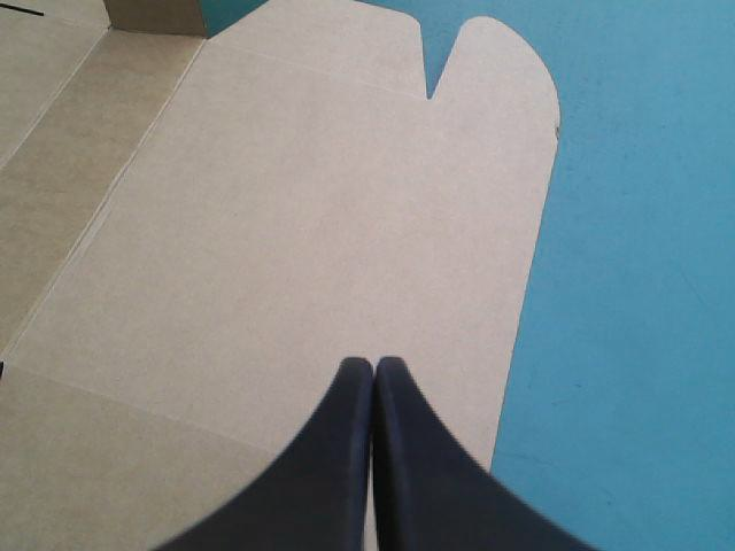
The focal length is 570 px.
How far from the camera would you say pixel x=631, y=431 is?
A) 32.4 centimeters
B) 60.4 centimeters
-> A) 32.4 centimeters
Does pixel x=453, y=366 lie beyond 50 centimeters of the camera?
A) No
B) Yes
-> A) No
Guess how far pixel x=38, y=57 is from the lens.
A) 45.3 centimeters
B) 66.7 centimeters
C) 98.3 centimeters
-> A) 45.3 centimeters
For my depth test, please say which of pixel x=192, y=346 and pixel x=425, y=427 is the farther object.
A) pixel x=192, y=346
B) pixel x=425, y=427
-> A) pixel x=192, y=346
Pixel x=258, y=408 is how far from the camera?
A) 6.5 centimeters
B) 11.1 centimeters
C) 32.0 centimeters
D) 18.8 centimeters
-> C) 32.0 centimeters
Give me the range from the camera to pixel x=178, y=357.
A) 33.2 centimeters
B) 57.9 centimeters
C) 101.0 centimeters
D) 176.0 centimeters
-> A) 33.2 centimeters
